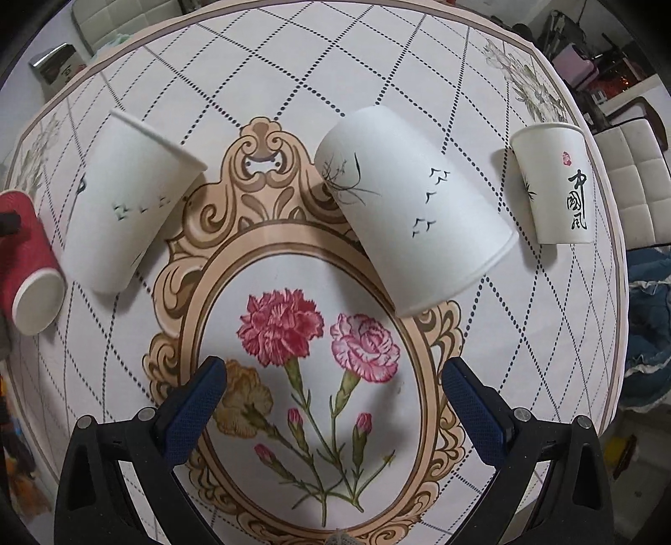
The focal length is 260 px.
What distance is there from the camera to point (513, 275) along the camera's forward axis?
0.535ft

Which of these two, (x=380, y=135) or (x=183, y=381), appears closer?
(x=380, y=135)

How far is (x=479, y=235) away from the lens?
0.279 ft

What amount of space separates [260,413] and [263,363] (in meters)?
0.03

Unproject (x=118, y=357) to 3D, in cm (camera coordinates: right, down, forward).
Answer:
(-15.5, 5.2, 13.3)

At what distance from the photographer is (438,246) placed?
89 mm

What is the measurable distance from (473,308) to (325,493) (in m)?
0.17

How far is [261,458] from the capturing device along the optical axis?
14.3 centimetres

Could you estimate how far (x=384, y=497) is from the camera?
5.92 inches

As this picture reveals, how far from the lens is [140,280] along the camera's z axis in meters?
0.14

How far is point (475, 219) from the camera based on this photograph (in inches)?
3.40

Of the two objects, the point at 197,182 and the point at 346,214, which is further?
the point at 197,182

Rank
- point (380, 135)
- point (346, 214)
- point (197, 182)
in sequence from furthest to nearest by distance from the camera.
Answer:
point (197, 182) → point (346, 214) → point (380, 135)

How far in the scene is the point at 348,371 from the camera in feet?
0.49

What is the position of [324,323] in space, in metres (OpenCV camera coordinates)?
(-0.005, 0.022, 0.148)

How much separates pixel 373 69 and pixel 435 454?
30.7 cm

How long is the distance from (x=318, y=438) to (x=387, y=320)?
0.09 meters

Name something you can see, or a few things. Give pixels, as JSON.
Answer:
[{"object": "round table", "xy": [294, 63]}]
